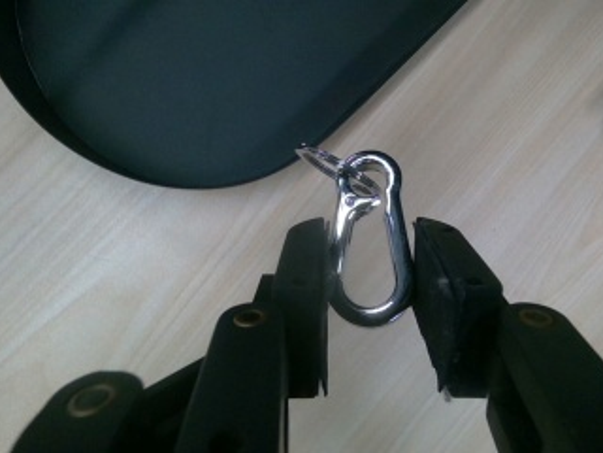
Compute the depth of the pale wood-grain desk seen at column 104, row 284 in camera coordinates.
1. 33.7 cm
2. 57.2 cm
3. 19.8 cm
3
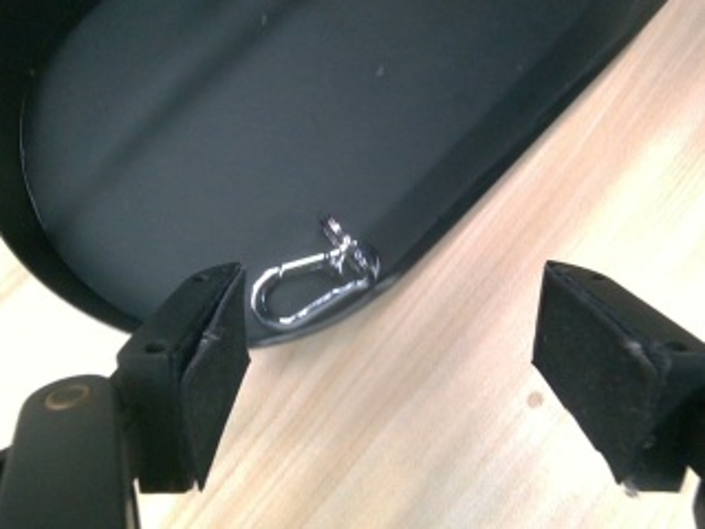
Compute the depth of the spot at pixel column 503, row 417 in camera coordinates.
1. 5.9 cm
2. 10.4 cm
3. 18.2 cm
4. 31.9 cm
3
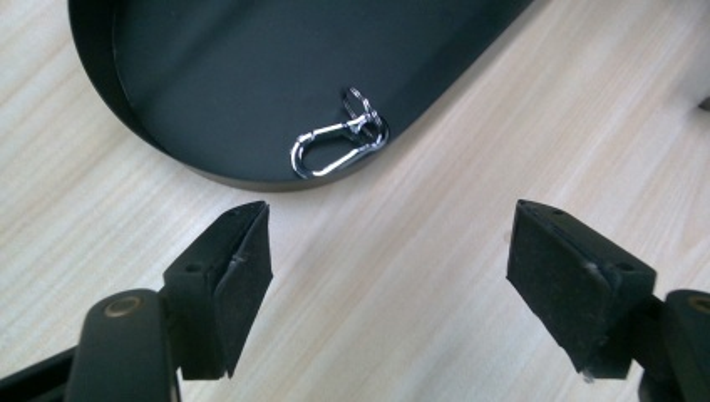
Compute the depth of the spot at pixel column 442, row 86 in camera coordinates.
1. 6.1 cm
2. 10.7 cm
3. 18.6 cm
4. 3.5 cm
3
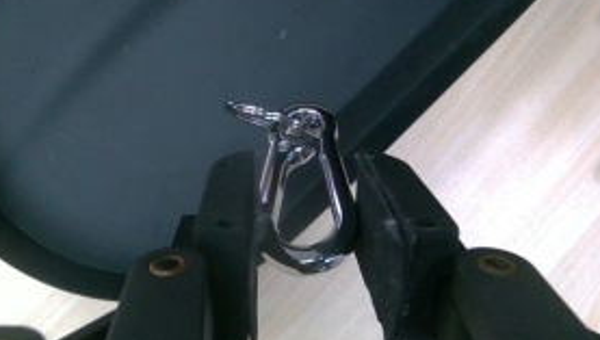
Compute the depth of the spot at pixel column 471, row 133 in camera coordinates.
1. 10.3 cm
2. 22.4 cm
2
